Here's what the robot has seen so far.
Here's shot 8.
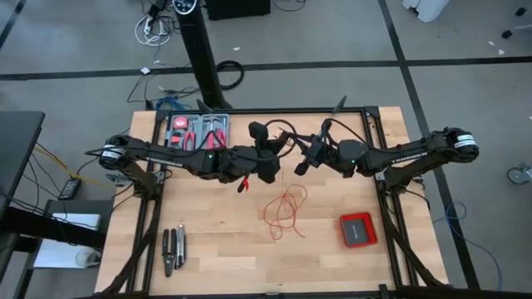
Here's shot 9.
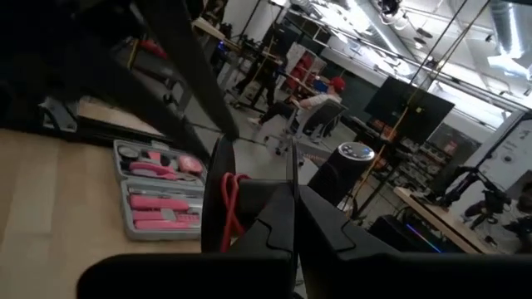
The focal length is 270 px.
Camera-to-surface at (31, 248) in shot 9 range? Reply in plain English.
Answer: 1.1 feet from the camera.
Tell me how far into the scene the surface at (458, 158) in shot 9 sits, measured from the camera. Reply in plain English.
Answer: The surface at (458, 158) in shot 9 sits about 15.5 feet away.
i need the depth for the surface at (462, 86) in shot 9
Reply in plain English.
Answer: 15.5 feet or so.
